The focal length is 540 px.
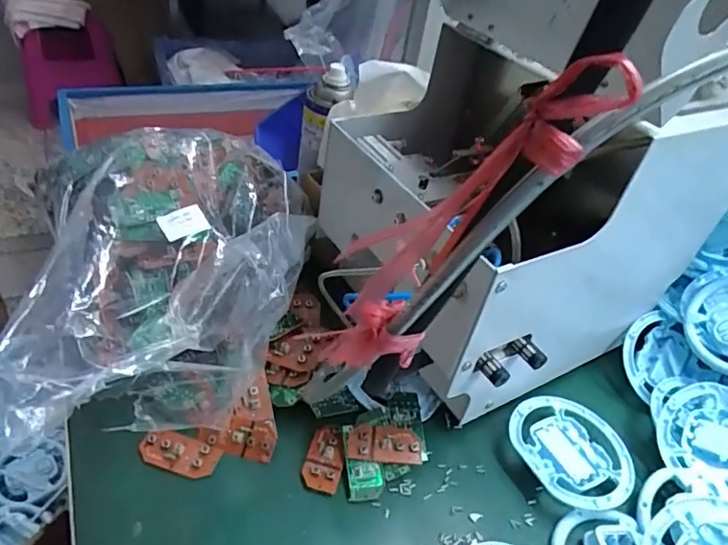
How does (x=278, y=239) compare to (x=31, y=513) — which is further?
(x=31, y=513)

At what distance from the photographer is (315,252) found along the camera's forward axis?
61.2cm

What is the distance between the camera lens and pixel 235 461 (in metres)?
0.425

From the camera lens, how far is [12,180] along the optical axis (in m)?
1.722

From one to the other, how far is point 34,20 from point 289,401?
178.8 cm

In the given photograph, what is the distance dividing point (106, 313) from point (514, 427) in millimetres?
352

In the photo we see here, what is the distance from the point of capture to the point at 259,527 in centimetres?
38.9

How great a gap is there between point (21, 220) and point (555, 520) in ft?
5.770

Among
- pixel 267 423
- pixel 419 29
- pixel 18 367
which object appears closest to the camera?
pixel 18 367

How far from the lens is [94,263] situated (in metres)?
0.436

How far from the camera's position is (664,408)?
1.607 feet

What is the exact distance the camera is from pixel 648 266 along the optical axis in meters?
0.498

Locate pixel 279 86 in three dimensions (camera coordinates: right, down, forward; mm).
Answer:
(-270, -590, 1711)

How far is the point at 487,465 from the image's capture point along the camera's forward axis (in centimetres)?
45.8

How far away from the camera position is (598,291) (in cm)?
46.0

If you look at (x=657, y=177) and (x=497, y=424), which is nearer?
(x=657, y=177)

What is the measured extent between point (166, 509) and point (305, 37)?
0.565 meters

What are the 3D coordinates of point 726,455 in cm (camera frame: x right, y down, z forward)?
(31.0, 15.6, 46.1)

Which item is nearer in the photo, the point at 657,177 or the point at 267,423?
the point at 657,177

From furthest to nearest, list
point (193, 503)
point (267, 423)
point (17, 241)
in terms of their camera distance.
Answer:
point (17, 241), point (267, 423), point (193, 503)

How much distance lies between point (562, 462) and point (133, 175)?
46.2 cm

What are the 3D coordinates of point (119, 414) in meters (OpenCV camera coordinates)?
(-0.182, 0.106, 0.401)

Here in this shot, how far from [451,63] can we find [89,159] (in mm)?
353
